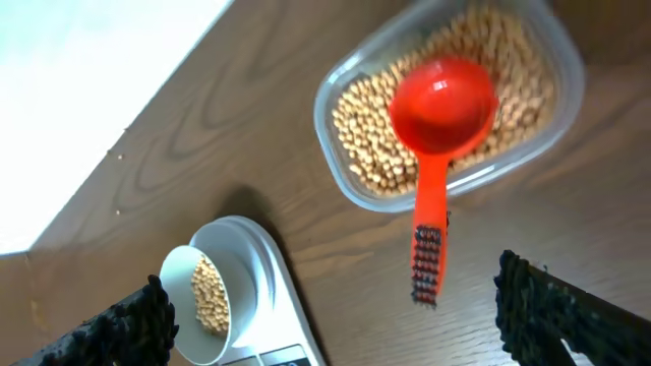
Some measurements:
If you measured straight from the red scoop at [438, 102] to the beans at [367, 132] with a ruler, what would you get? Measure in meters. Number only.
0.056
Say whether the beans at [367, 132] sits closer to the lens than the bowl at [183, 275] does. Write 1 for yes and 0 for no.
1
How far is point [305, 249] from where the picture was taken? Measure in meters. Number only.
0.357
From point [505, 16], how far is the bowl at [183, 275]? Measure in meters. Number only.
0.386
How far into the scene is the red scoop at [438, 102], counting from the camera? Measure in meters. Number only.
0.222
